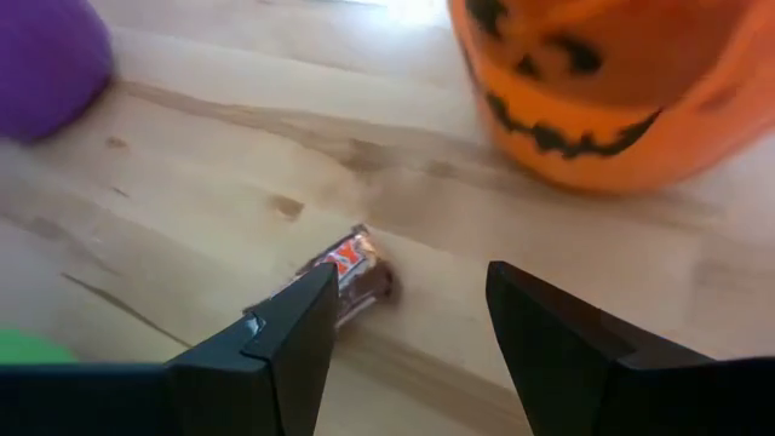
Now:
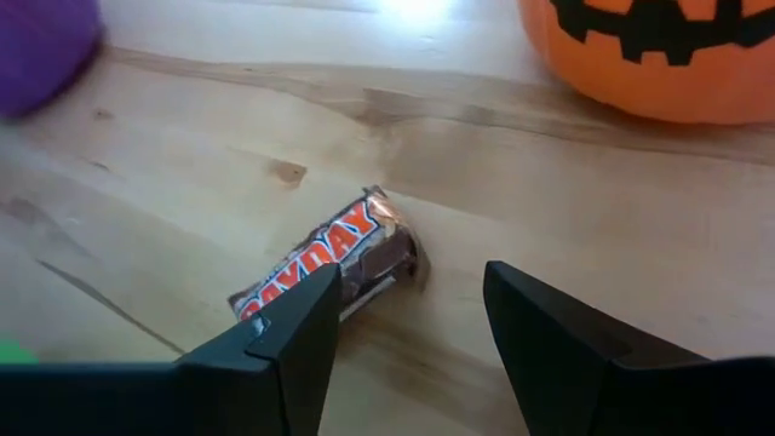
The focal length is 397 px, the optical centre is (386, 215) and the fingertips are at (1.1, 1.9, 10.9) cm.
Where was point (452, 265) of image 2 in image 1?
[421, 289]
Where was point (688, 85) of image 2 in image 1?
[578, 170]
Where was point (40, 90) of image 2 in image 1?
[57, 116]
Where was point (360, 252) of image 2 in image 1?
[349, 278]
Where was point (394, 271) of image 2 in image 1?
[375, 293]
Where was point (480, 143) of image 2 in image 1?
[443, 192]
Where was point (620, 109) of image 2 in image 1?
[541, 174]
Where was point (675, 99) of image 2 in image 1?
[572, 177]
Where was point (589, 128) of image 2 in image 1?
[522, 185]
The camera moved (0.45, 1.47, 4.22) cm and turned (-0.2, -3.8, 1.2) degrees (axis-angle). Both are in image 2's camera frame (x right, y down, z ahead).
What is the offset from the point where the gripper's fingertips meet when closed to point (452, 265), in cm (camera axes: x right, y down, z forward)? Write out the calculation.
Match in image 1: (421, 289)
Lens distortion: small
With the camera's turn undone = (421, 289) rotated by (0.2, 3.8, -1.2) degrees = (449, 287)
Disparity in y = 287 - 265 = 22 px
Pixels from centre = 287 - 215 = 72 px
Depth = (focal length * move down - pixels from centre * move ahead) / disparity = (397 * 1.47 - 72 * 4.22) / 22 = (583.59 - 303.84) / 22 = 279.75 / 22 = 12.7 cm
Right of the camera = (x - centre x) * depth / focal length = (452 - 386) * 12.7 / 397 = 2.1 cm
Down from the camera = (y - centre y) * depth / focal length = (265 - 215) * 12.7 / 397 = 1.6 cm
Offset = (right, down, depth) - fingertips = (2.1, 1.6, 12.7) - (1.1, 1.9, 10.9) = (1.0, -0.3, 1.8) cm
Between the fingers? no
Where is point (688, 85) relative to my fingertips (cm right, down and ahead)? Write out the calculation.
Match in image 1: (578, 170)
Lens distortion: small
With the camera's turn undone = (578, 170) rotated by (0.2, 3.8, -1.2) degrees = (611, 163)
Disparity in y = 163 - 85 = 78 px
Pixels from centre = 163 - 215 = -52 px
Depth = (focal length * move down - pixels from centre * move ahead) / disparity = (397 * 1.47 - (-52) * 4.22) / 78 = (583.59 - (-219.44)) / 78 = 803.03 / 78 = 10.3 cm
Right of the camera ≈ 8.0 cm
Down from the camera ≈ -3.4 cm
Offset = (right, down, depth) - fingertips = (8.0, -3.4, 10.3) - (1.1, 1.9, 10.9) = (6.9, -5.3, -0.6) cm
Between the fingers? no
